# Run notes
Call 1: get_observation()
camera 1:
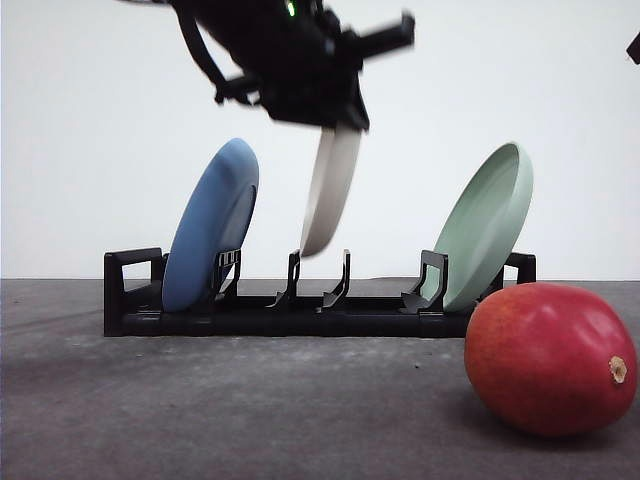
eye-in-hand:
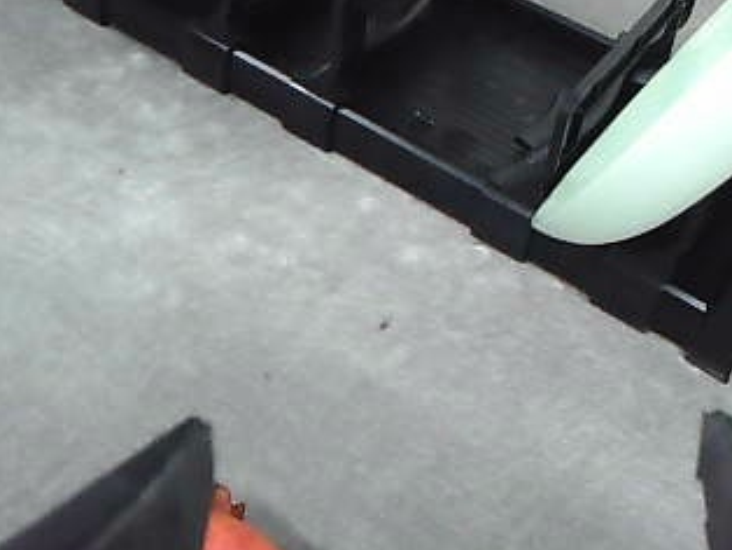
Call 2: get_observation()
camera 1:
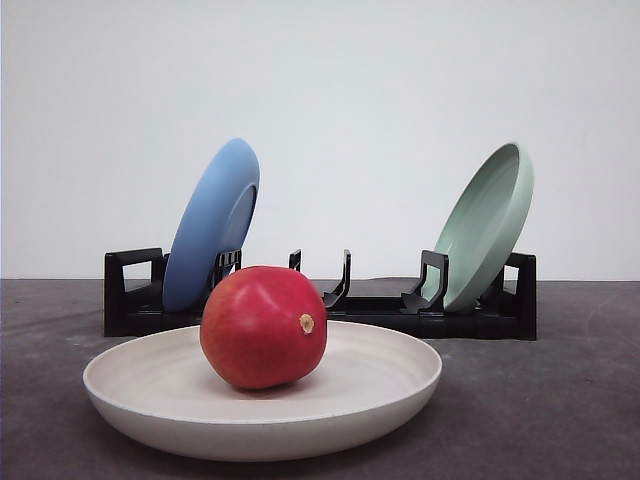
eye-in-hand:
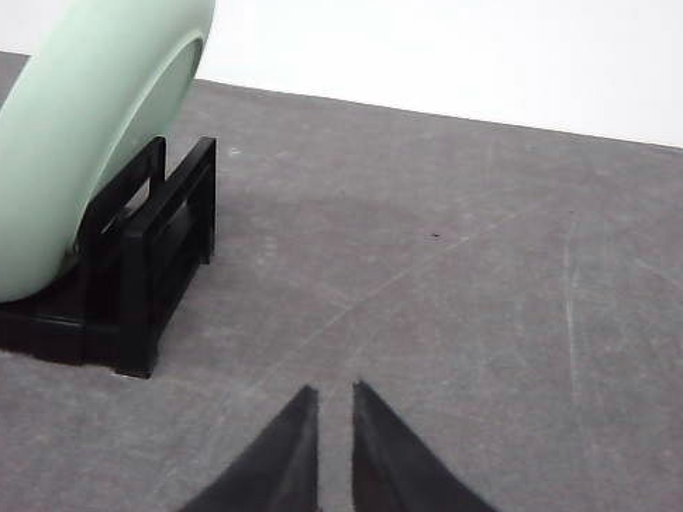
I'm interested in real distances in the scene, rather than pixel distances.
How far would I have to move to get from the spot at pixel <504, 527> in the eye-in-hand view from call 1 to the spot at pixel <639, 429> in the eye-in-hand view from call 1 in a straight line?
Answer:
About 5.7 cm.
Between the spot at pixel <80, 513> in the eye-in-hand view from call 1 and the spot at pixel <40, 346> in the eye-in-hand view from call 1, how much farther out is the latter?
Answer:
About 26.1 cm.
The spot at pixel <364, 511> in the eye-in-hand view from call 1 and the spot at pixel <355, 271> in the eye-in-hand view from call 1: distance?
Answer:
About 9.2 cm.
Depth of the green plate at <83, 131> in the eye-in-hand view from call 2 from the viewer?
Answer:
About 22.7 cm.
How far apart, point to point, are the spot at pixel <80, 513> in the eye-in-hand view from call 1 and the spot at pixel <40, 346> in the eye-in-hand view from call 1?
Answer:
About 27.4 cm.
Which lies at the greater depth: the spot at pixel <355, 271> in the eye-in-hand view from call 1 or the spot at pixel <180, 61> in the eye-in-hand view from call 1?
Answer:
The spot at pixel <180, 61> in the eye-in-hand view from call 1.
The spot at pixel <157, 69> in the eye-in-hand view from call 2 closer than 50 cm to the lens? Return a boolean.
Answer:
True
